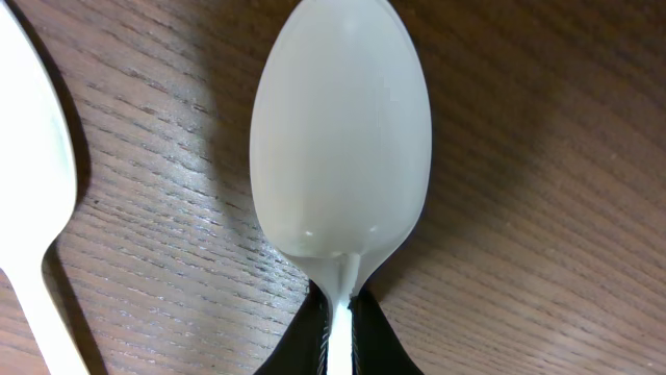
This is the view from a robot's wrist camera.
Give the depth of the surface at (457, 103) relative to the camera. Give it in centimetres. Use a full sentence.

The surface at (457, 103) lies at roughly 6.5 cm from the camera.

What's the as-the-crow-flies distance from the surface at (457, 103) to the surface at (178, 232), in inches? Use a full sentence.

The 3D distance between the surface at (457, 103) and the surface at (178, 232) comes to 2.7 in.

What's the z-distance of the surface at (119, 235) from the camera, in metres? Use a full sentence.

The z-distance from the camera to the surface at (119, 235) is 0.082 m.

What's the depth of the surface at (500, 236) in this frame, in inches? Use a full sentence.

In this image, the depth of the surface at (500, 236) is roughly 3.3 in.

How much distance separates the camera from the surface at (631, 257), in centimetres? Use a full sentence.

In this image, the depth of the surface at (631, 257) is roughly 8.8 cm.

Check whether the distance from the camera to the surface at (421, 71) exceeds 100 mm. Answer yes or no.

No

